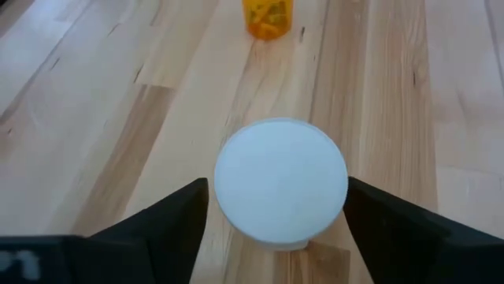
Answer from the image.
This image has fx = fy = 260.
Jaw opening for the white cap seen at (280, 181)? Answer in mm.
43
